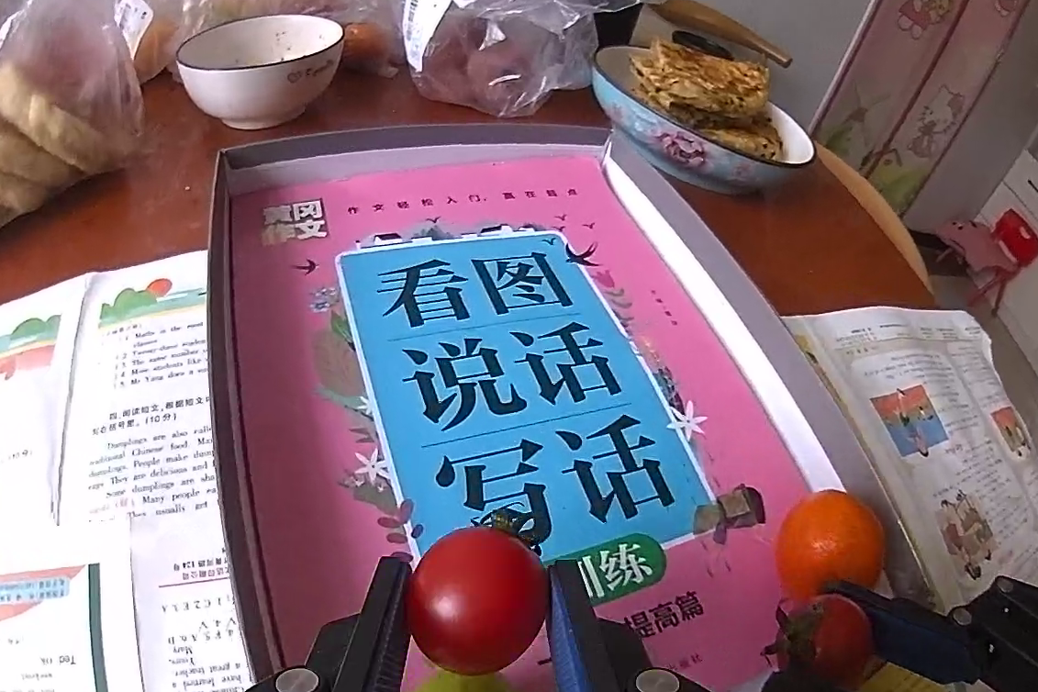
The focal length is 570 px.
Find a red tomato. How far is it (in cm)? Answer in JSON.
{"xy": [477, 589], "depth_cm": 10.4}
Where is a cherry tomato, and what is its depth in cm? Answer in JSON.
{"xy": [824, 635], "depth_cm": 11.8}
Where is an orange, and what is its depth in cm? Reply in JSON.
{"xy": [829, 536], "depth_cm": 16.1}
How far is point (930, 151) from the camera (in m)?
1.46
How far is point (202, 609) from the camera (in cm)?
16.1
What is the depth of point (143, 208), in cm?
26.1
